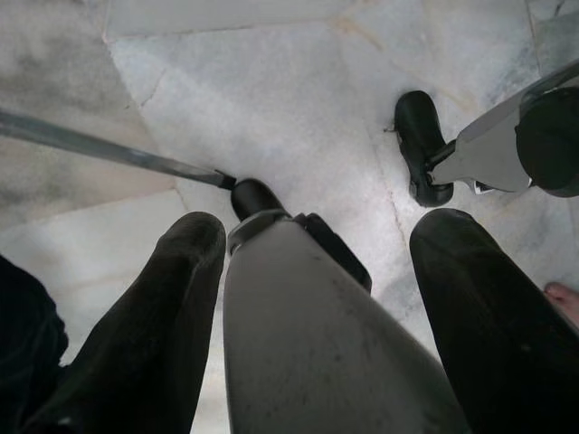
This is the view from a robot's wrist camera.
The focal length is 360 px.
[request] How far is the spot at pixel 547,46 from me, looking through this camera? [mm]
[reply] About 580mm.
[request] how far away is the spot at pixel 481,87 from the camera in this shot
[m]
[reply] I'd say 0.585m.
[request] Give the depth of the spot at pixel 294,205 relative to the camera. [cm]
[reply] Roughly 59.2cm from the viewpoint.
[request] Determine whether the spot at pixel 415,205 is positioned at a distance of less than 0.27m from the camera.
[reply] No
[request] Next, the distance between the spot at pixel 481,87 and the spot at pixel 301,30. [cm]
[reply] Around 30.7cm, point to point.
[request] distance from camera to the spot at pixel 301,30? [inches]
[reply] The spot at pixel 301,30 sits about 20.8in away.
